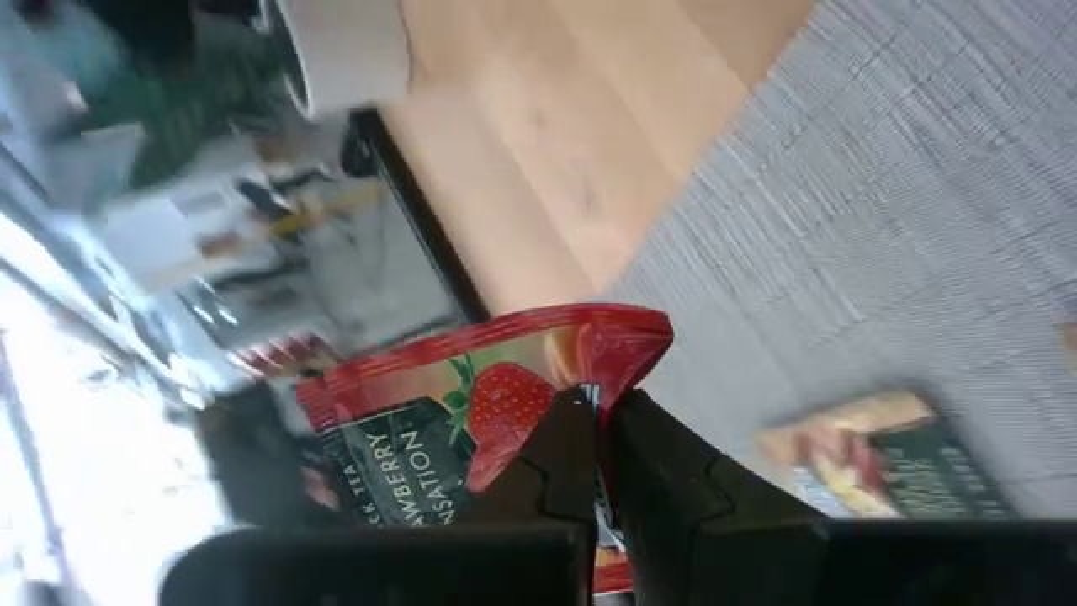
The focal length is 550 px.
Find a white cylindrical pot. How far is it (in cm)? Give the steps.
Location: (349, 73)
Opposite edges: (295, 58), (406, 33)
Size in the image = sqrt((406 - 295)^2 + (58 - 33)^2) = 114 px
Actual size: about 7.5 cm
Depth = focal length * actual size / size in the image = 550 * 7.5 / 114 = 36.2 cm
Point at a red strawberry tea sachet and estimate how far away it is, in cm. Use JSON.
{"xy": [424, 411], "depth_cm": 11.3}
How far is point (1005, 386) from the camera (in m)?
0.134
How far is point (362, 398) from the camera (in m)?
0.115
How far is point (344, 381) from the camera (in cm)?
11.5
